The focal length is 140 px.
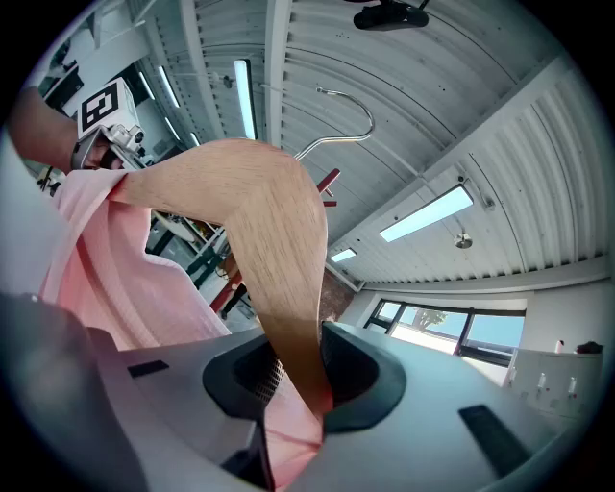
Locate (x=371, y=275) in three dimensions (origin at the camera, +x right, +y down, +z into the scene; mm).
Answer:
(2016, 915, 4297)

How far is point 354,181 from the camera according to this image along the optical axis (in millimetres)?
1942

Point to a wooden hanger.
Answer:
(259, 210)

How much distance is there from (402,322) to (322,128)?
404.2 centimetres

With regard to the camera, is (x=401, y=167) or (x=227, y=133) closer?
(x=401, y=167)

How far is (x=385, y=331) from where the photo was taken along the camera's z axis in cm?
302.4

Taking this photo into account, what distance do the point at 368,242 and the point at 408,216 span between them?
65.71 inches

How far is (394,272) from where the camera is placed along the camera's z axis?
3.209 m

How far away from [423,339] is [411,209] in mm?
2439

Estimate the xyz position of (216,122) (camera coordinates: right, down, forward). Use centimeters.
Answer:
(-186.9, -255.8, 215.5)

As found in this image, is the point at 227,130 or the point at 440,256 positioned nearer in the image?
the point at 440,256

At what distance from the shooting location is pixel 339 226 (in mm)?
3267

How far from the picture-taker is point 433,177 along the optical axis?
990 mm

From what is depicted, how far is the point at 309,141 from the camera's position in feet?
5.985

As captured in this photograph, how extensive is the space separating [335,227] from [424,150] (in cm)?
246.6

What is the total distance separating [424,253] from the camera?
6.728 feet

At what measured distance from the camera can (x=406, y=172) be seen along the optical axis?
1321mm

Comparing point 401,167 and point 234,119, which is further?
point 234,119

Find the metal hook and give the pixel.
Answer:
(361, 137)
